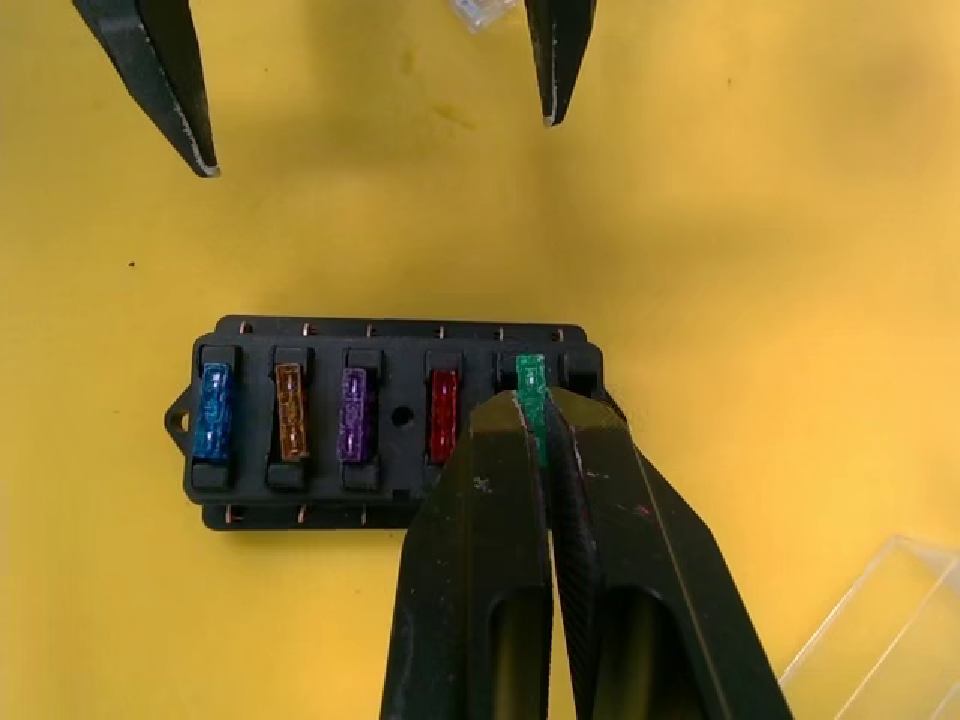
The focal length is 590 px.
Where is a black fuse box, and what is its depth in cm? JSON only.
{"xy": [248, 488], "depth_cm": 12.2}
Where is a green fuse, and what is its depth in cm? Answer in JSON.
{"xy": [531, 378], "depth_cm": 10.4}
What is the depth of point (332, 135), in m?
0.167
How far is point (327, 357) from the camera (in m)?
0.129
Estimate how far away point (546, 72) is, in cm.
12.0
